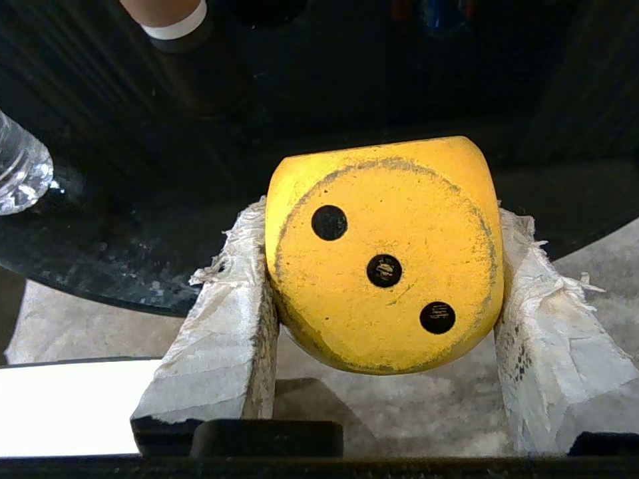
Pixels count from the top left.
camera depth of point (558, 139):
0.28 m
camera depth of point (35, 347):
0.75 m
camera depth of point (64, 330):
0.75 m
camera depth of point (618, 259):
0.64 m
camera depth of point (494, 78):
0.30 m
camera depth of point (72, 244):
0.30 m
